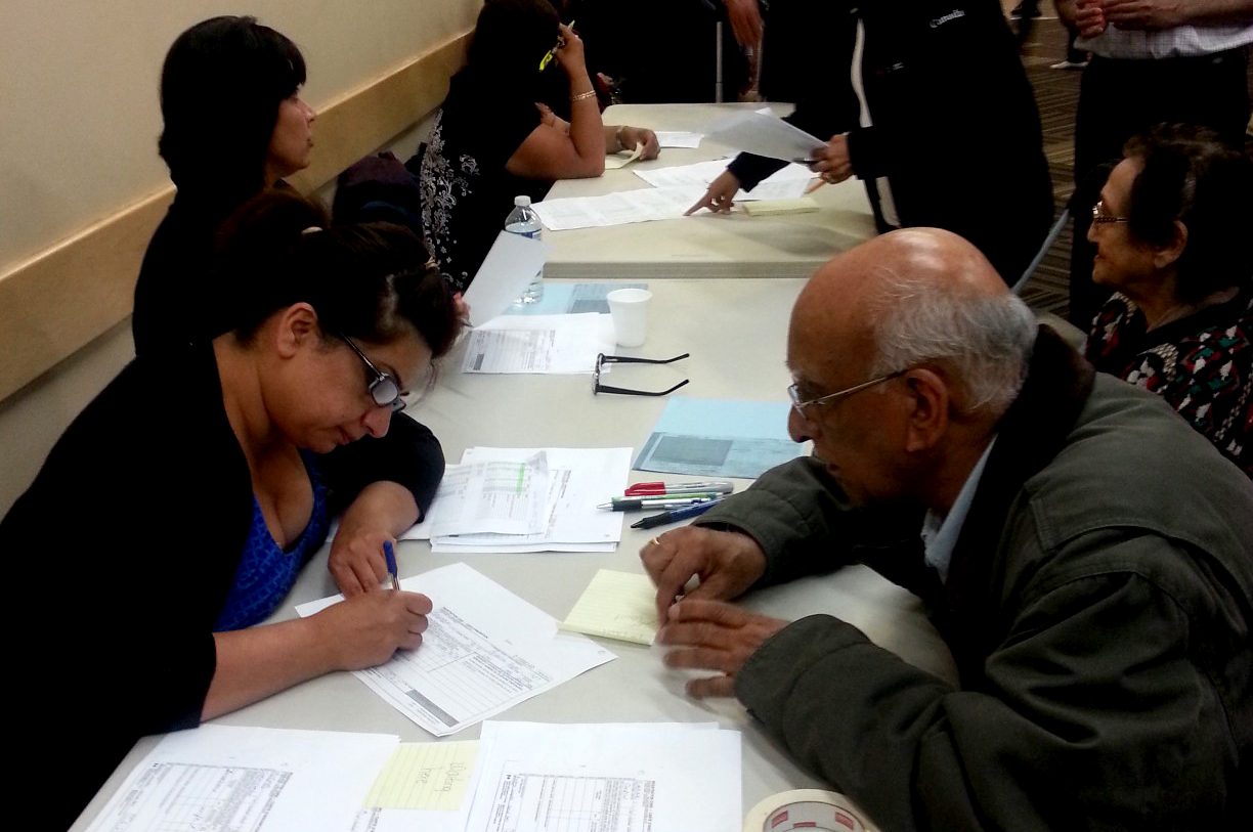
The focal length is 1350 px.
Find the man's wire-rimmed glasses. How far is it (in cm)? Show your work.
Location: (833, 396)
Edges: (792, 405), (907, 371)
Size in pixels = sqrt((907 - 792)^2 + (405 - 371)^2) = 120 px
Physical size: about 11.9 cm
Distance from the camera = focal length * physical size / size in pixels = 1350 * 11.9 / 120 = 133.9 cm
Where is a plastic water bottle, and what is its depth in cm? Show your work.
Location: (532, 230)
Edges: (520, 196), (535, 302)
Size in pixels = sqrt((535 - 520)^2 + (302 - 196)^2) = 107 px
Physical size: about 19.2 cm
Distance from the camera = focal length * physical size / size in pixels = 1350 * 19.2 / 107 = 242.2 cm
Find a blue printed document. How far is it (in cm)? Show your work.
Location: (720, 439)
Edges: (644, 444), (807, 442)
Size in pixels = sqrt((807 - 644)^2 + (444 - 442)^2) = 163 px
Physical size: about 20.7 cm
Distance from the camera = focal length * physical size / size in pixels = 1350 * 20.7 / 163 = 171.4 cm
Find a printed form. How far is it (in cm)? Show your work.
Location: (474, 652)
Edges: (301, 614), (616, 657)
Size in pixels = sqrt((616 - 301)^2 + (657 - 614)^2) = 318 px
Physical size: about 32.0 cm
Distance from the camera = focal length * physical size / size in pixels = 1350 * 32.0 / 318 = 135.8 cm
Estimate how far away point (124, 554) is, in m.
1.29
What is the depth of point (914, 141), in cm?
217.1
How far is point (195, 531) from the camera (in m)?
1.35
